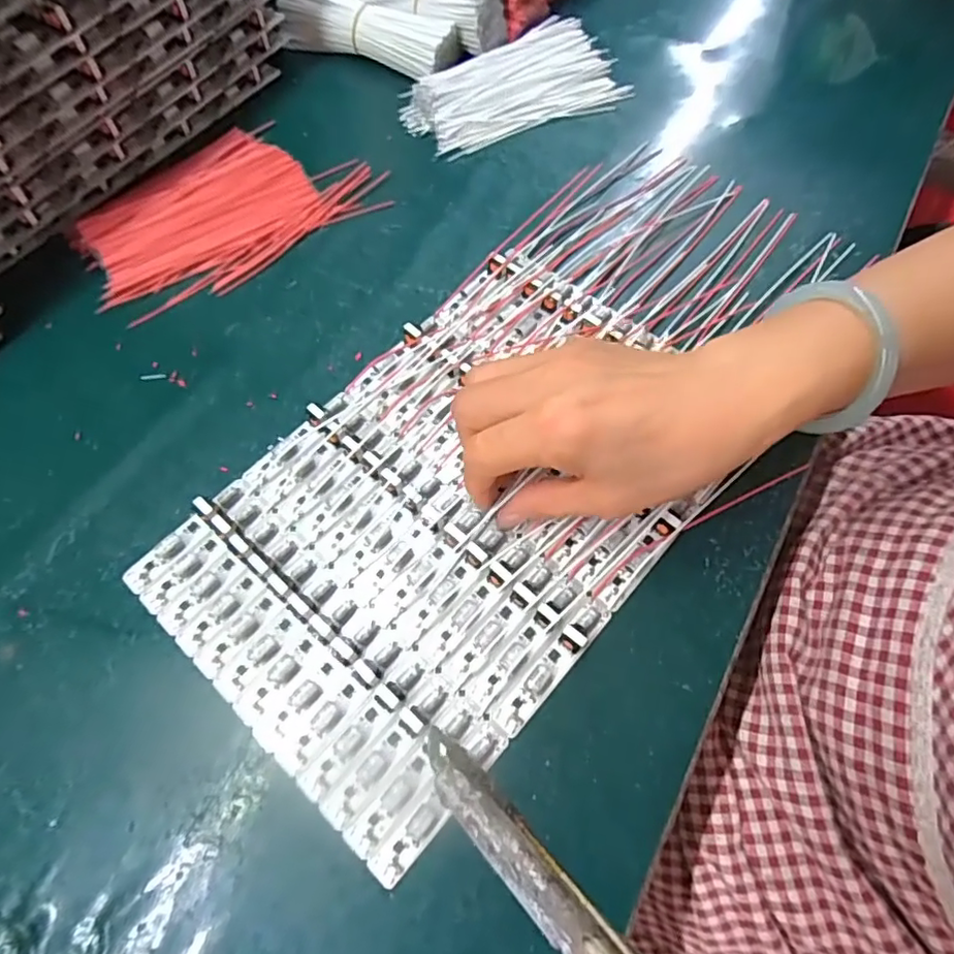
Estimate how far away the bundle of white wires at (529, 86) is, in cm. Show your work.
Opposite edges: (418, 135), (602, 51)
Actual span ≈ 15.2 cm
Span in the image = √((602 − 418)² + (135 − 51)²) = 202 px
Focal length ≈ 590 px
Depth = focal length × actual span / span in the image = 590 × 15.2 / 202 = 44.4 cm
